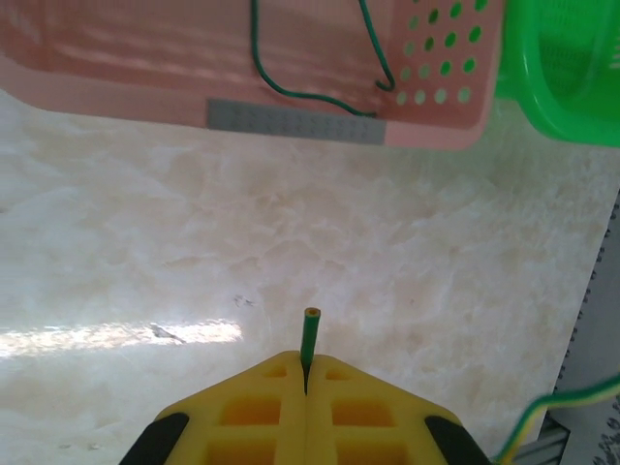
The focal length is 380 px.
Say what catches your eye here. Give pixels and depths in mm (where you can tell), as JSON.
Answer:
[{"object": "thin green cable", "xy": [310, 334]}, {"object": "pink basket", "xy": [291, 92], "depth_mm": 223}]

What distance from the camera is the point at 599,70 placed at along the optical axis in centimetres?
33.9

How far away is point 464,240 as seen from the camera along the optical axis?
1.101 ft

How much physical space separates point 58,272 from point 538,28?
266mm

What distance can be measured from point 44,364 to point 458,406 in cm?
37.6

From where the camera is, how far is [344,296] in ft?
0.95

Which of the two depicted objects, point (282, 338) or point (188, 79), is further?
point (282, 338)

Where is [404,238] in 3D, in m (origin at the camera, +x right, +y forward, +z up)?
(0.080, 0.303, -0.002)

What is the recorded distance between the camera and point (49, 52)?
172 millimetres

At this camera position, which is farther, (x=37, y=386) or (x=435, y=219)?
(x=435, y=219)

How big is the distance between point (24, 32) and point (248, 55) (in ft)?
0.36

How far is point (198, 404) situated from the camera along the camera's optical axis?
0.222ft

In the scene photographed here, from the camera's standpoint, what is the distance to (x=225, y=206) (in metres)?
0.23

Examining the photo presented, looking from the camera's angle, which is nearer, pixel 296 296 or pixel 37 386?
pixel 37 386

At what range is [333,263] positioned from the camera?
10.92 inches

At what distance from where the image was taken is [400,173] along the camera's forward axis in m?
0.28

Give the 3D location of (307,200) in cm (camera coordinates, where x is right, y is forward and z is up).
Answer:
(0.3, 25.4, 2.4)

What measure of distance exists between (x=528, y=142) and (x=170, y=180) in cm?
31.1
